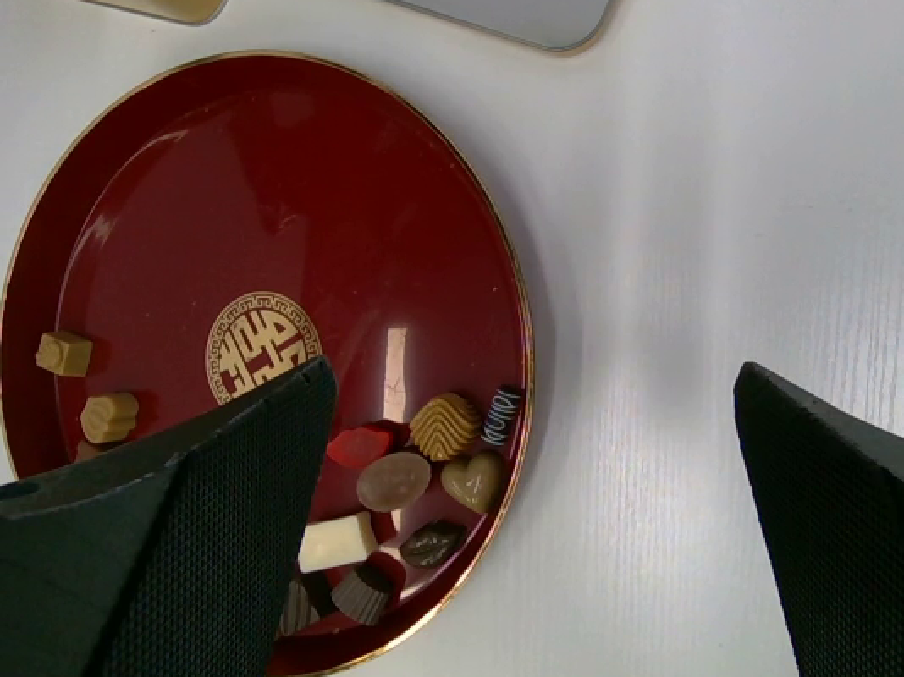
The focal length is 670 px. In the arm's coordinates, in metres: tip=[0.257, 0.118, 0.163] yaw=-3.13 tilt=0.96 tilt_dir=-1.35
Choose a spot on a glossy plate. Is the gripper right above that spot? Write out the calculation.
Glossy plate: pixel (264, 190)
Where the gripper would land: (632, 354)
Error right in the image ≈ -0.188 m
Error up in the image ≈ 0.082 m
Image right, in the arm's axes = (cos(yaw), sin(yaw)) = (cos(-3.13), sin(-3.13)) = (-1.000, -0.012)
Image up, in the arm's axes = (-sin(yaw), cos(yaw)) = (0.012, -1.000)
Move = error right · image right + error up · image up = -0.188 · (-1.000, -0.012) + 0.082 · (0.012, -1.000) = (0.189, -0.080) m
New position = tip + move = (0.257, 0.118) + (0.189, -0.080) = (0.446, 0.038) m
Length of the move = √(0.189² + (-0.080)²) = 0.205 m
Lined up (within 0.02 m)? 0.205 ≥ 0.02, so no
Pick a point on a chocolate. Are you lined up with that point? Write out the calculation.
Chocolate: pixel (430, 545)
Where the gripper would land: (632, 354)
Error right in the image ≈ -0.090 m
Error up in the image ≈ -0.089 m
Image right, in the arm's axes = (cos(yaw), sin(yaw)) = (cos(-3.13), sin(-3.13)) = (-1.000, -0.012)
Image up, in the arm's axes = (-sin(yaw), cos(yaw)) = (0.012, -1.000)
Move = error right · image right + error up · image up = -0.090 · (-1.000, -0.012) + (-0.089) · (0.012, -1.000) = (0.089, 0.090) m
New position = tip + move = (0.257, 0.118) + (0.089, 0.090) = (0.346, 0.208) m
Length of the move = √(0.089² + 0.090²) = 0.127 m
Lined up (within 0.02 m)? 0.127 ≥ 0.02, so no
